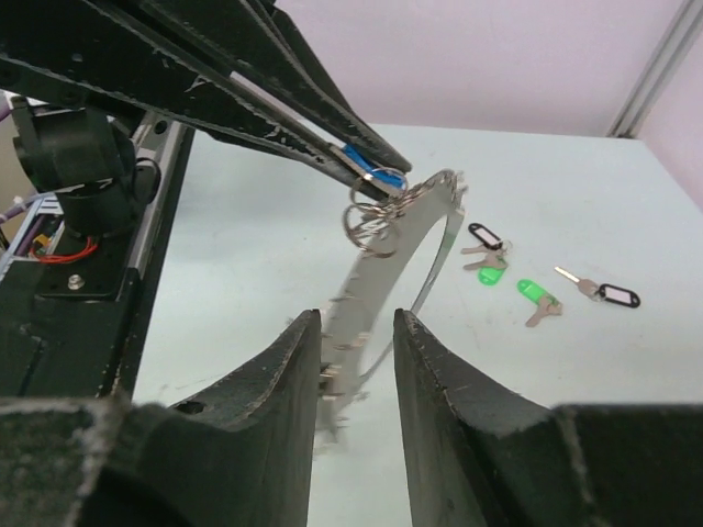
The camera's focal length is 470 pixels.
Question: Estimate how far from the lens the surface at (x=433, y=36) is. (in centimetres) A rough figure will do.
Answer: around 69 centimeters

Question: Estimate how far from the lens the surface at (x=696, y=42) is. (in centimetres) A rough figure will do.
Answer: around 67 centimeters

Question: Estimate how far from the lens the surface at (x=647, y=303) is. (in centimetres) A rough figure will do.
Answer: around 52 centimeters

Question: Estimate how far from the lens the surface at (x=45, y=358) is. (in centimetres) A rough figure will do.
Answer: around 40 centimeters

Question: Estimate how far from the lens the surface at (x=620, y=135) is. (in centimetres) A rough figure will do.
Answer: around 81 centimeters

